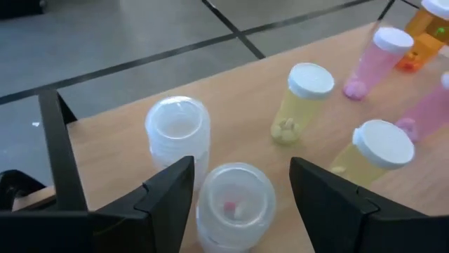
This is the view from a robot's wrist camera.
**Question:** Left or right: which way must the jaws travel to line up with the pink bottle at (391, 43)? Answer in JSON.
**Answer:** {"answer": "right"}

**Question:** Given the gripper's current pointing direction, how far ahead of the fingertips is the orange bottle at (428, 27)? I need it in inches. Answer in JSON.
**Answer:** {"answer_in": 5.7}

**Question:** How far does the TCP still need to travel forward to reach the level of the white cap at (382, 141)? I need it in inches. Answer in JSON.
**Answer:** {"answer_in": 0.4}

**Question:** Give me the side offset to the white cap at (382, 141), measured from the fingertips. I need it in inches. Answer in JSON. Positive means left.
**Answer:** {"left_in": -2.8}

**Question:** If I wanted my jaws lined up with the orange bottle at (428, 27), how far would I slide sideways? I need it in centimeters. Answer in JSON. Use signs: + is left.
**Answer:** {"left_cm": -18.7}

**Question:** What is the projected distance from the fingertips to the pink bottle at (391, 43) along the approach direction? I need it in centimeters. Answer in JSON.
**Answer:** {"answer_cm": 8.8}

